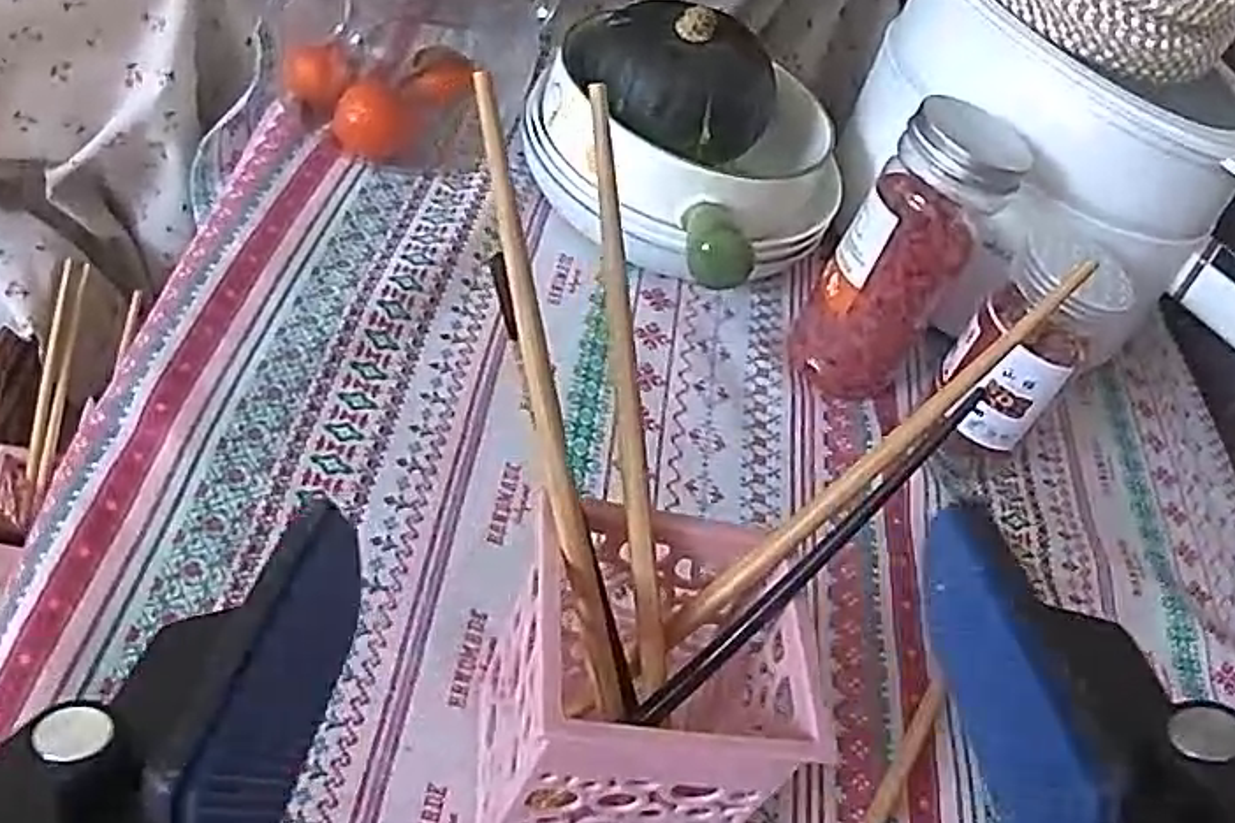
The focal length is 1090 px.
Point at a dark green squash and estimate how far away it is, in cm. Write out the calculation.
Position in the image: (694, 83)
Opposite edges: (581, 24), (771, 119)
Size in the image = sqrt((771 - 581)^2 + (119 - 24)^2) = 212 px
True size: about 10.9 cm
Distance = focal length * true size / size in the image = 1090 * 10.9 / 212 = 56.0 cm
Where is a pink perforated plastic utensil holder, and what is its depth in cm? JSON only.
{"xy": [606, 797], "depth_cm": 26.9}
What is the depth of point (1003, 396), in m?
0.488
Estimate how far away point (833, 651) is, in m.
0.409
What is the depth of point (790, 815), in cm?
34.2
